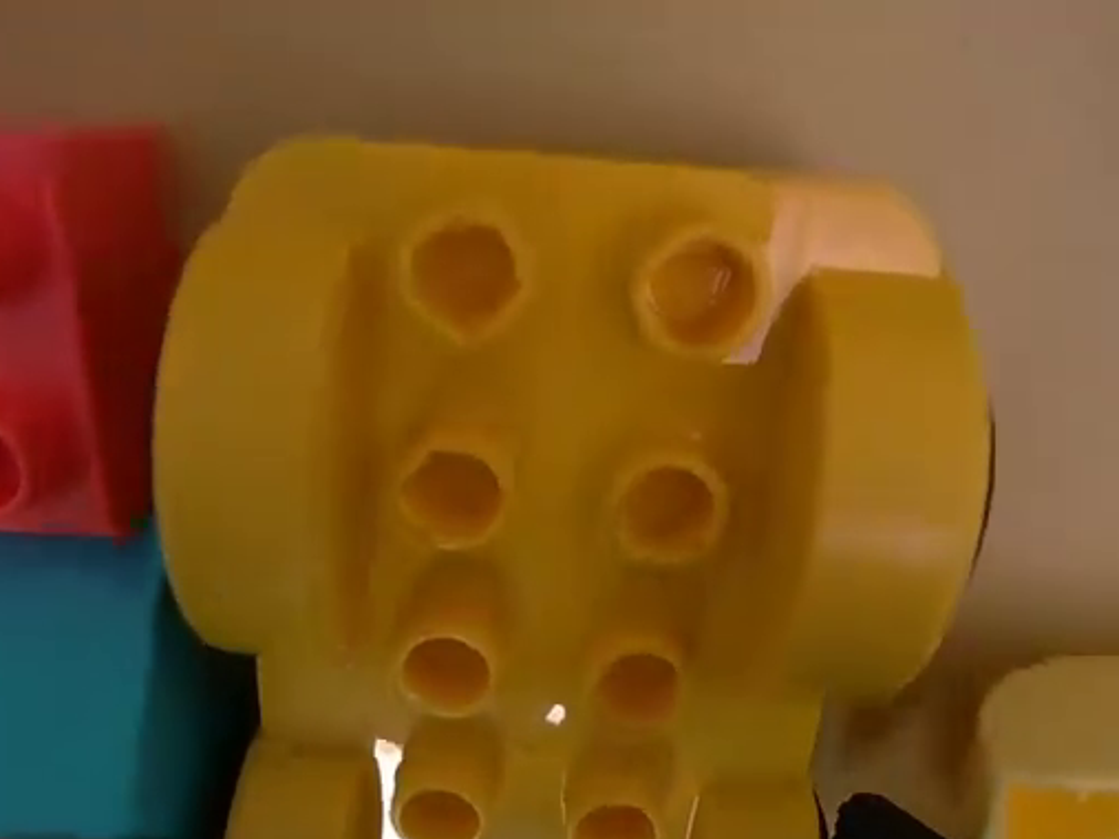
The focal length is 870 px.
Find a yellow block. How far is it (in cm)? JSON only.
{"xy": [561, 462], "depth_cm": 6.6}
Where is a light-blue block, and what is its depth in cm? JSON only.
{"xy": [7, 687], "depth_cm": 7.1}
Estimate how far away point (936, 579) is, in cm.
5.9
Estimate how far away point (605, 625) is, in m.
0.07
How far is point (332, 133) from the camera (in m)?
0.08
